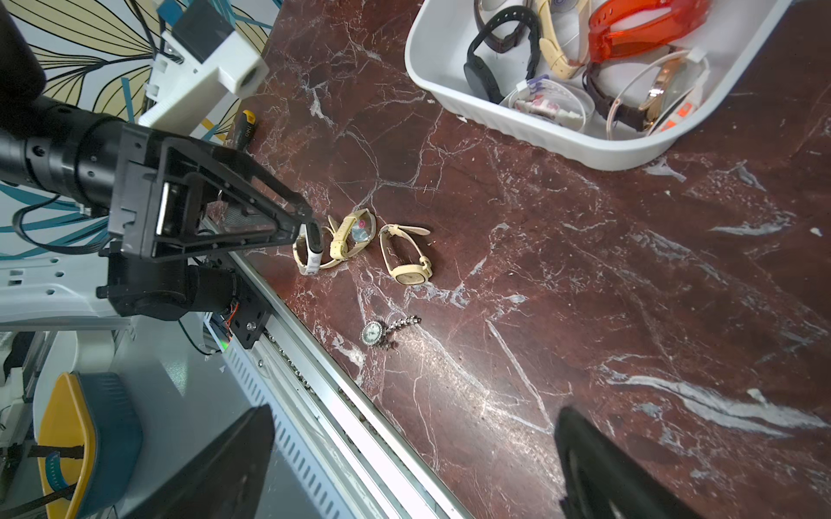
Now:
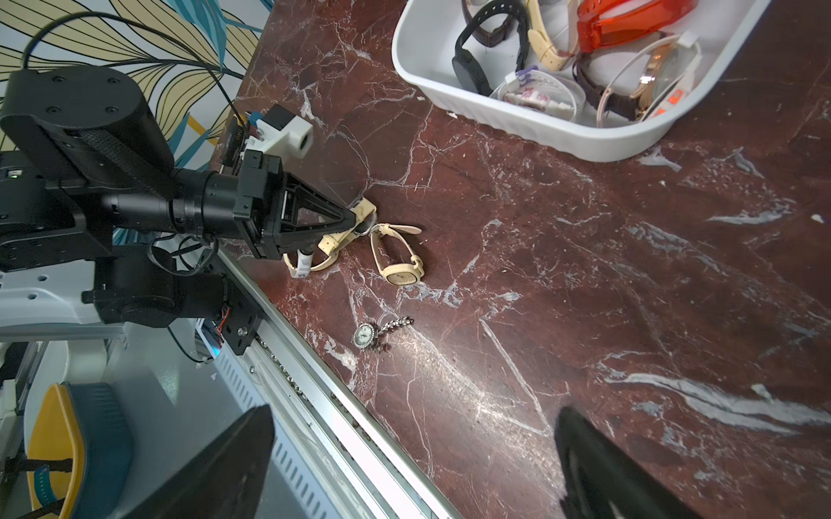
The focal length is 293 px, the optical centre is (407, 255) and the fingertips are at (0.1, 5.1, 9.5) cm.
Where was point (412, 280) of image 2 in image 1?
[420, 281]
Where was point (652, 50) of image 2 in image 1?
[661, 64]
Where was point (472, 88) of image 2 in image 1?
[483, 94]
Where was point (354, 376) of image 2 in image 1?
[361, 372]
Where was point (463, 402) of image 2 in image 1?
[468, 400]
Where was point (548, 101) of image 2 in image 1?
[557, 110]
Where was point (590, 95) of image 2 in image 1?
[599, 105]
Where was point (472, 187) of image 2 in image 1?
[480, 191]
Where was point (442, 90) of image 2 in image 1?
[453, 96]
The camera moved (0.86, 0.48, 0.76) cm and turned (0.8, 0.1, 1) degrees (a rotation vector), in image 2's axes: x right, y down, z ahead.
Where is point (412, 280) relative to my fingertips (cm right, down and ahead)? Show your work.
In image 1: (420, 281)
Lens distortion: small
Without the rotation = (420, 281) rotated by (-0.8, -0.1, -1) degrees = (420, 285)
Disparity in x = 420 - 412 = 8 px, too small to triangulate
Depth: about 29.5 cm
Right of the camera = (x - centre x) * depth / focal length = (412 - 407) * 29.5 / 293 = 0.5 cm
Down from the camera = (y - centre y) * depth / focal length = (280 - 255) * 29.5 / 293 = 2.5 cm
Offset = (right, down, depth) - fingertips = (0.5, 2.5, 29.5) - (0.1, 5.1, 9.5) = (0.4, -2.6, 20.0) cm
Would the fingertips close on that exact spot? no
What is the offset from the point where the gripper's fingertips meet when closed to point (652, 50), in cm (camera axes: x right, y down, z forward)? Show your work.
In image 1: (661, 64)
Lens distortion: small, but non-square pixels can throw off triangulation
Depth: about 19.9 cm
Right of the camera: about 16.7 cm
Down from the camera: about -13.0 cm
Offset = (right, down, depth) - fingertips = (16.7, -13.0, 19.9) - (0.1, 5.1, 9.5) = (16.6, -18.1, 10.4) cm
Would the fingertips close on that exact spot? no
